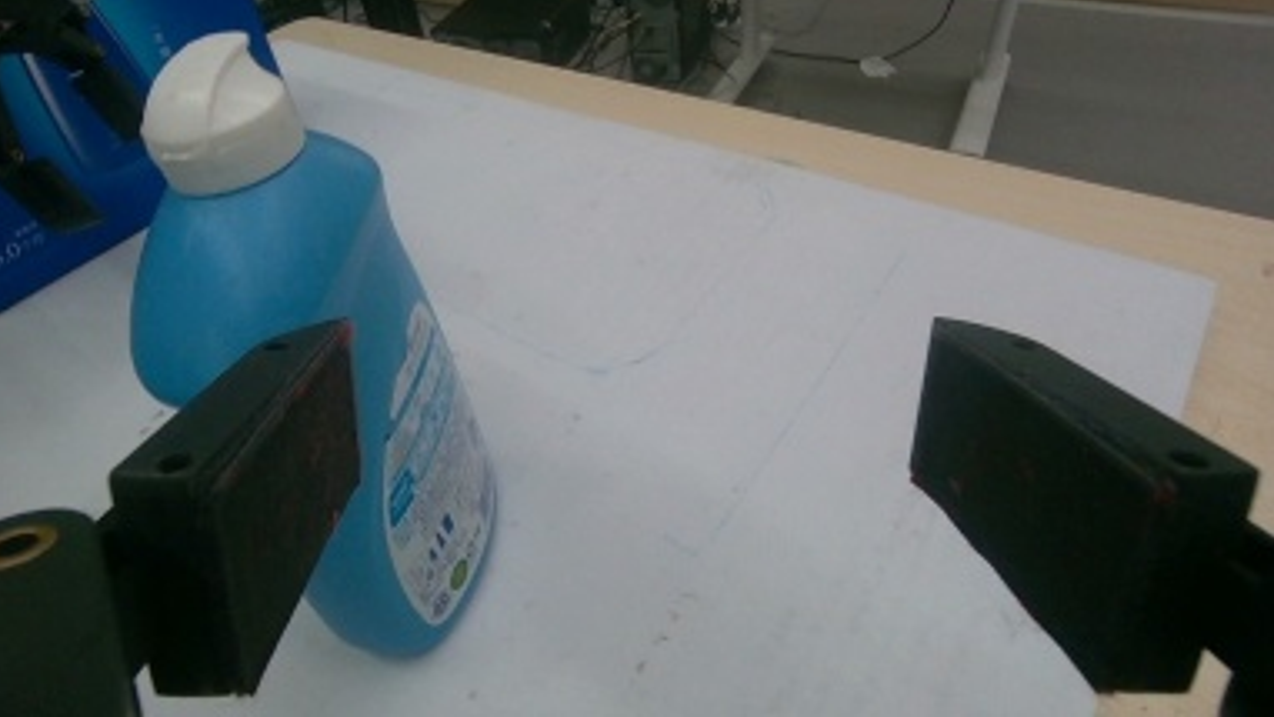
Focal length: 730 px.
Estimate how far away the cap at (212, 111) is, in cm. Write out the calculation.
Real span ≈ 3.3 cm
Opposite edges: (182, 51), (249, 185)
Span in the image = sqrt((249 - 182)^2 + (185 - 51)^2) = 150 px
Depth = focal length * real span / span in the image = 730 * 3.3 / 150 = 16.1 cm
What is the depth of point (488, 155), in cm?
56.4
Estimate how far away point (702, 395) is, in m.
0.369
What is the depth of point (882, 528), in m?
0.304
